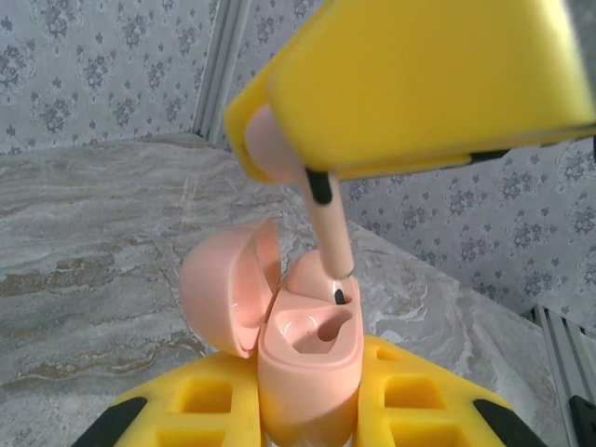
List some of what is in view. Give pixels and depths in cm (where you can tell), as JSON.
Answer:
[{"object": "pink earbud", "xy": [329, 233]}, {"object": "pink case", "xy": [306, 367], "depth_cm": 6.0}]

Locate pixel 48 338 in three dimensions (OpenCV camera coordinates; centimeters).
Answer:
(-18.8, 8.7, 27.5)

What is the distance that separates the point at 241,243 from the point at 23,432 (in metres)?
0.25

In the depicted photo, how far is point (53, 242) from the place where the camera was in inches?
14.08

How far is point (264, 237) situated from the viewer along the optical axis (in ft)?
0.26

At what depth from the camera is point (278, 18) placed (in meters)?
0.66

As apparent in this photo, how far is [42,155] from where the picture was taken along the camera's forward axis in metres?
0.47

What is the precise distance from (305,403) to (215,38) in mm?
767

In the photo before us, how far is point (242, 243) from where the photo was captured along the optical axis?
0.225 ft

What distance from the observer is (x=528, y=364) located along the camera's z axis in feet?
1.53

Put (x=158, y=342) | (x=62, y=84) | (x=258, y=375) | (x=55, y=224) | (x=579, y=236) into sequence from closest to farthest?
1. (x=258, y=375)
2. (x=158, y=342)
3. (x=55, y=224)
4. (x=62, y=84)
5. (x=579, y=236)

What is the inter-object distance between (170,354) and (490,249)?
52.8 cm

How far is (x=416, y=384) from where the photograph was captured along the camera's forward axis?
0.07 metres

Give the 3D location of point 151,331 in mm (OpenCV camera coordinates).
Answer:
(-124, 92, 312)

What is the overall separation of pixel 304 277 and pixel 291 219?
49.6 cm

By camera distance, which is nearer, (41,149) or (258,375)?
(258,375)

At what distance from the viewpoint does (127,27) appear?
1.768 feet

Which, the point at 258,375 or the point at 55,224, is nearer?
the point at 258,375
